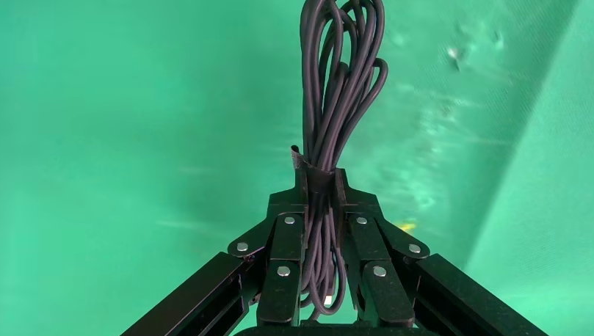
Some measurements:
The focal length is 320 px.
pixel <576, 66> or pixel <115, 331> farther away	Pixel <115, 331>
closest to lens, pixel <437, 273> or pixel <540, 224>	Pixel <437, 273>
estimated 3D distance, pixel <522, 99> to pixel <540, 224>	3 inches
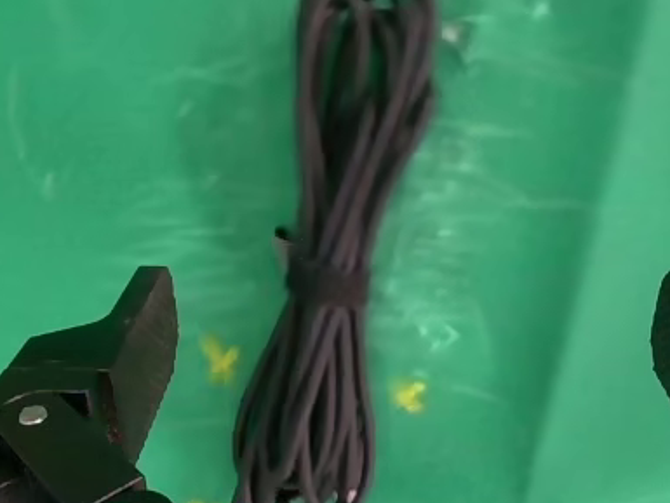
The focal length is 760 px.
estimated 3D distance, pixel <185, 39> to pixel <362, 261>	3 inches
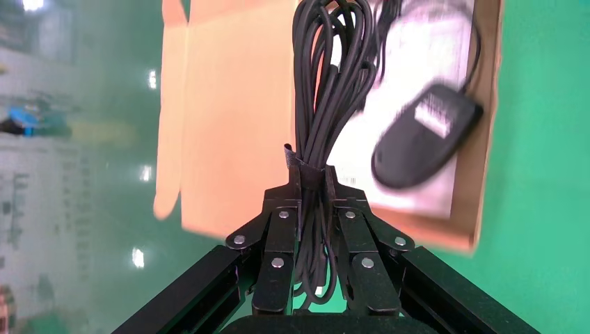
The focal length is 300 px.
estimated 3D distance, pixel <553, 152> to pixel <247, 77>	11 inches
